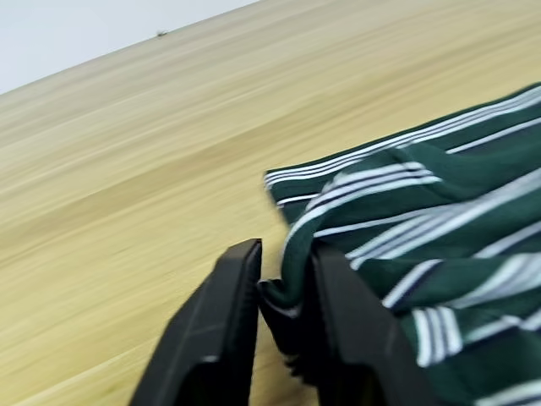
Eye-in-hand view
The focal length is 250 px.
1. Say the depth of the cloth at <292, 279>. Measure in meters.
0.084 m
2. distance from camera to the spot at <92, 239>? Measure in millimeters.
165 mm
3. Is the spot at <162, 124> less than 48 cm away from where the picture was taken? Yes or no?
yes
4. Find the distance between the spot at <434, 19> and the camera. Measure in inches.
11.7 in
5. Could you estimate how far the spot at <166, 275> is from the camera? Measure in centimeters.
13.9 cm
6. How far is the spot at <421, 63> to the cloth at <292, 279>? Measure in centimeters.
25.5 cm
